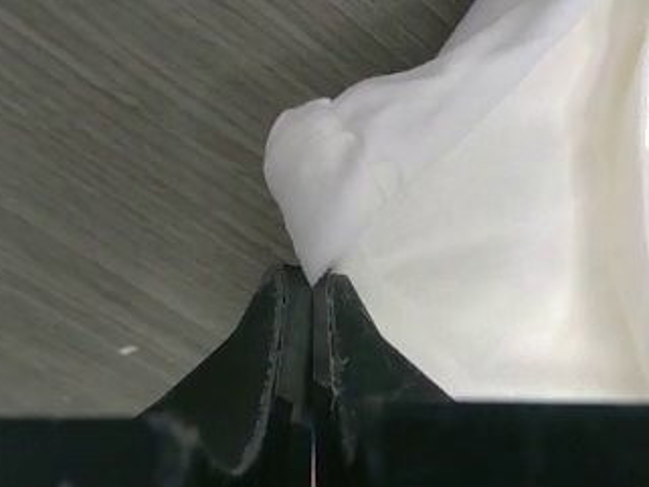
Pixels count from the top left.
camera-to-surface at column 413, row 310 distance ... 195 millimeters.
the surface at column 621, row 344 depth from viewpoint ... 212 millimeters.
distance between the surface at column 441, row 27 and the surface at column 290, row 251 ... 74 millimeters.
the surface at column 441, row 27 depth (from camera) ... 214 millimeters.
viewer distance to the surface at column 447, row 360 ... 203 millimeters.
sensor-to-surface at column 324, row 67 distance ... 206 millimeters.
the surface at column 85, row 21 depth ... 188 millimeters.
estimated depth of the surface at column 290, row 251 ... 209 millimeters.
